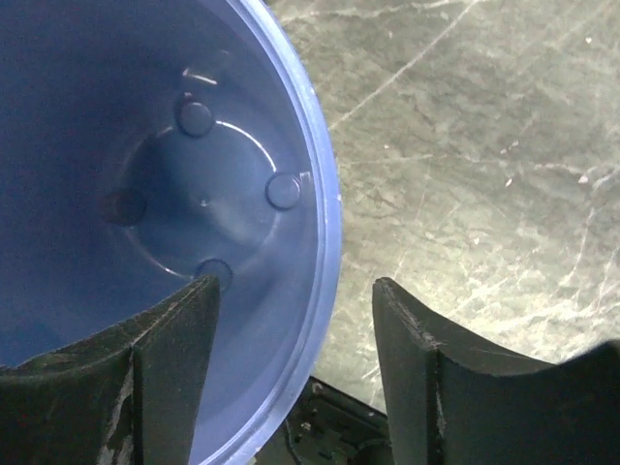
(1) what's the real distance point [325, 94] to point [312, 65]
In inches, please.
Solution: 1.2
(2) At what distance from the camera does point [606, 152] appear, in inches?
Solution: 16.4
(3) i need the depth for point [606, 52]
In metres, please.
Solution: 0.403
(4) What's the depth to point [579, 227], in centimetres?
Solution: 42.6
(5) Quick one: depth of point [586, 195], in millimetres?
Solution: 422
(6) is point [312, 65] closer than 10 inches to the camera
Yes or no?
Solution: no
